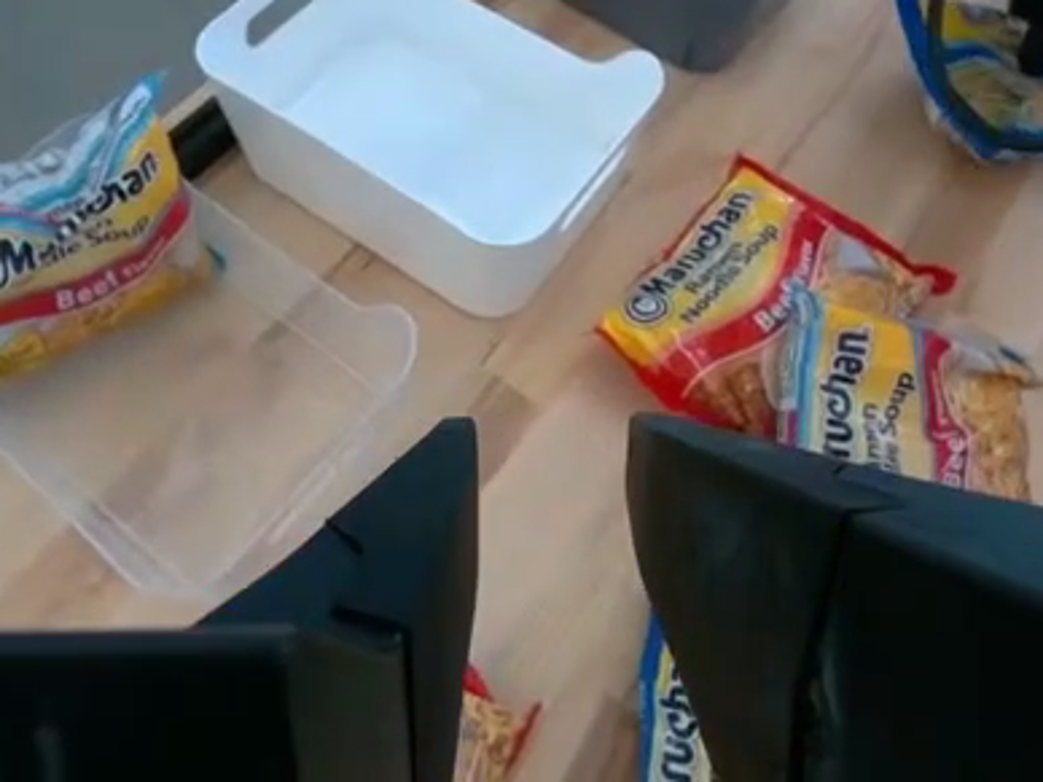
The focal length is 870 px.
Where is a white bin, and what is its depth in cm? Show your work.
Location: (442, 133)
Edge pixels: (333, 225), (477, 4)
Apparent size = √((477 − 333)² + (225 − 4)²) = 264 px
Real size ≈ 14.3 cm
Distance from the camera = focal length × real size / apparent size = 870 × 14.3 / 264 = 47.1 cm
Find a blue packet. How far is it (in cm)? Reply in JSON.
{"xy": [1038, 106], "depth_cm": 48.2}
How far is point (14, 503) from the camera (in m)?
0.383
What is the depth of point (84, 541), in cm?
37.6
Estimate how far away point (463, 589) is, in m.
0.082
